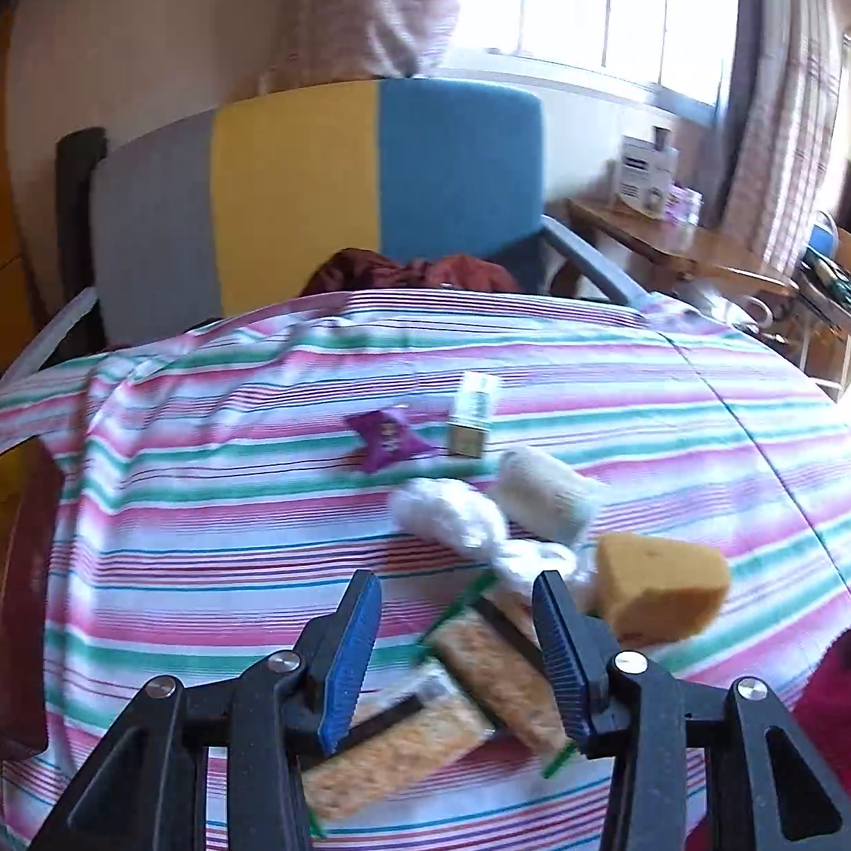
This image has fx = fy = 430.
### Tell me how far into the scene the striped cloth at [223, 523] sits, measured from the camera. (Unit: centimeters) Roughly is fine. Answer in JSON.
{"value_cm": 27}

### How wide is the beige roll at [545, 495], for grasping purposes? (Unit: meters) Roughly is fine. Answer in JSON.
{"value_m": 0.07}

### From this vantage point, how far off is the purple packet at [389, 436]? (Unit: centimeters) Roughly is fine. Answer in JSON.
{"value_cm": 30}

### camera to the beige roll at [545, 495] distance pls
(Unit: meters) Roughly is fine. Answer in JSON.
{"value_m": 0.26}

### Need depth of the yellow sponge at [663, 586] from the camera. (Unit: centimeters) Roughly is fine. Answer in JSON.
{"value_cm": 19}

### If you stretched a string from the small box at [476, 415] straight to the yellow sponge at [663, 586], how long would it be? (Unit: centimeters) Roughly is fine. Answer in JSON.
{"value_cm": 18}

